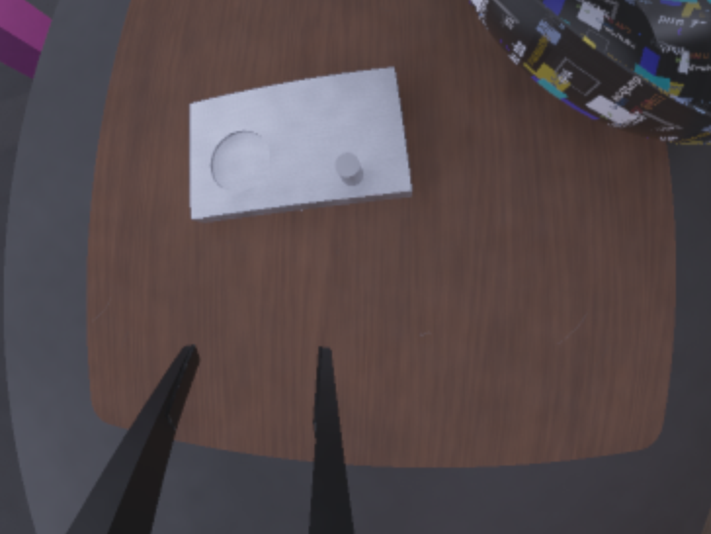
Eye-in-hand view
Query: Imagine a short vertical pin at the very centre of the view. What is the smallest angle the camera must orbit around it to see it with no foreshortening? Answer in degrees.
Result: roughly 84°
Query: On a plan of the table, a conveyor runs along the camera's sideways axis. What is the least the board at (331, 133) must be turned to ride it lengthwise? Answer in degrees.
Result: roughly 6°
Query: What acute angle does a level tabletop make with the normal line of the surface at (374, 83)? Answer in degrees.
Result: roughly 90°
